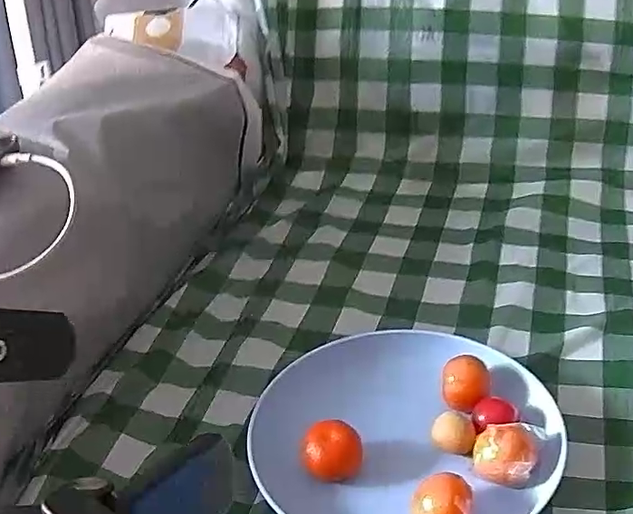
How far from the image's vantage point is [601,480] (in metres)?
0.367

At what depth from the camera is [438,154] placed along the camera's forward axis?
715mm

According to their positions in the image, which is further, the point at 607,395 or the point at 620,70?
the point at 620,70

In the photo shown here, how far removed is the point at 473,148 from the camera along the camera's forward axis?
2.303ft

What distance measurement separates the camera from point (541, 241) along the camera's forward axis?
1.928 ft

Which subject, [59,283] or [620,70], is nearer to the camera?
[59,283]

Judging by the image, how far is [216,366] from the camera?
48.5cm

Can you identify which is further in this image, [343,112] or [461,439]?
[343,112]

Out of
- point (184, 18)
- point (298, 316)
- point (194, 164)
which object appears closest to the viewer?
point (298, 316)

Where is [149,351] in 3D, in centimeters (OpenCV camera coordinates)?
(-12.9, 7.0, 50.3)

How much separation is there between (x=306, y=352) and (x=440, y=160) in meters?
0.311

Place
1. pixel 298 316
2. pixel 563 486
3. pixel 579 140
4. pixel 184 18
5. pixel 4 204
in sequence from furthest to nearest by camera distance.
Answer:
pixel 184 18 > pixel 579 140 > pixel 298 316 > pixel 4 204 > pixel 563 486

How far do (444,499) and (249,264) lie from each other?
31.5 cm

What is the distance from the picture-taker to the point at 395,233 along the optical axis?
630 mm

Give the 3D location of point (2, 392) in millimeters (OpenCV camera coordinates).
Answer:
(-194, 78, 375)

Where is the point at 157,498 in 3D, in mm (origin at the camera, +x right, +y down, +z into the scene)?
(-27, 37, 101)

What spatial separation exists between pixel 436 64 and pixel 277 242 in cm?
25.6

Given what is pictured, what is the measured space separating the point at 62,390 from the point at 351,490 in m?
0.210

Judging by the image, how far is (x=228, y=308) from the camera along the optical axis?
0.547 m

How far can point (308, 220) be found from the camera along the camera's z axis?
2.159 ft

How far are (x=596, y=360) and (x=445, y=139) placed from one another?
333mm

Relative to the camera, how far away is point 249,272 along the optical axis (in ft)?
1.931

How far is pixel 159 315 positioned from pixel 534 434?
308 millimetres
